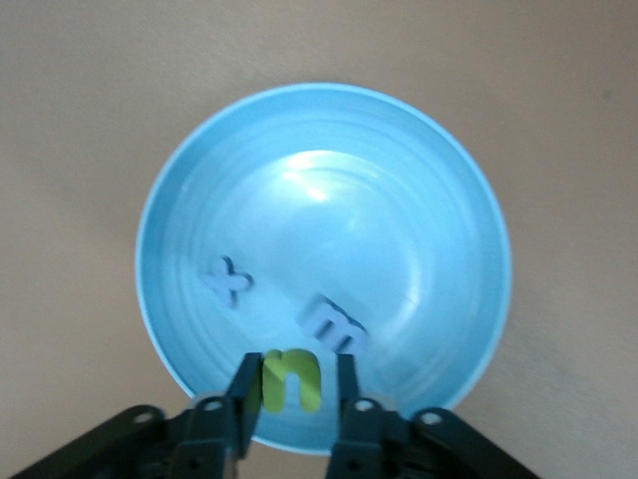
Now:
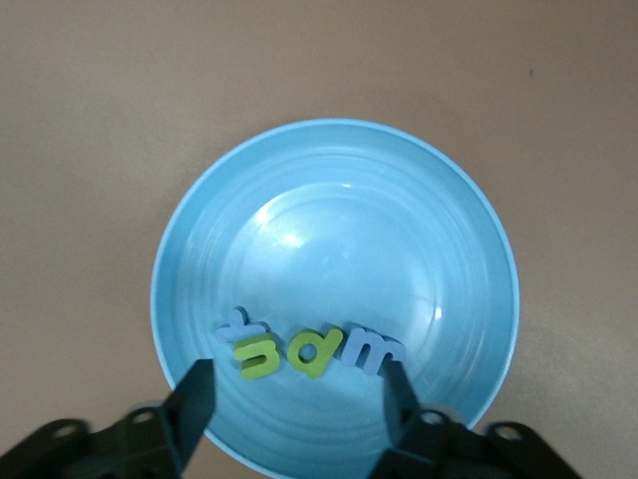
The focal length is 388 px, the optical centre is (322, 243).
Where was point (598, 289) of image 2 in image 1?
[585, 340]
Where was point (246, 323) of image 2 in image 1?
[230, 273]
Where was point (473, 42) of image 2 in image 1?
[550, 43]
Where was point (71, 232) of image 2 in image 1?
[84, 131]
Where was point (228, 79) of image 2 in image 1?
[277, 14]
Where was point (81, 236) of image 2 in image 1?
[93, 137]
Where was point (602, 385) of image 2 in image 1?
[552, 429]
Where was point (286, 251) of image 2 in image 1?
[286, 212]
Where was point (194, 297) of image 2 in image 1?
[185, 231]
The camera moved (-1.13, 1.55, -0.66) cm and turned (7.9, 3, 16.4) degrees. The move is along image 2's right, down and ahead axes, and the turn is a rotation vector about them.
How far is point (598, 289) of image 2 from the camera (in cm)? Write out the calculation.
In image 1: (585, 340)
Lens distortion: small
Without the rotation = (585, 340) rotated by (-7.9, -3, -16.4) degrees = (588, 317)
Parallax in y = 317 - 289 = 28 px
Pixels from centre = 317 - 243 = 74 px
Depth = (focal length × move down - pixels from centre × move ahead) / parallax = (388 × 1.55 - 74 × (-0.66)) / 28 = (601.4 - (-48.84)) / 28 = 650.24 / 28 = 23.2 cm
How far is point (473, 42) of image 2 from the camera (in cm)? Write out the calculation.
In image 1: (550, 43)
Lens distortion: small
Without the rotation = (550, 43) rotated by (-7.9, -3, -16.4) degrees = (458, 63)
Parallax in y = 63 - 42 = 21 px
Pixels from centre = 63 - 243 = -180 px
Depth = (focal length × move down - pixels from centre × move ahead) / parallax = (388 × 1.55 - (-180) × (-0.66)) / 21 = (601.4 - 118.8) / 21 = 482.6 / 21 = 23.0 cm
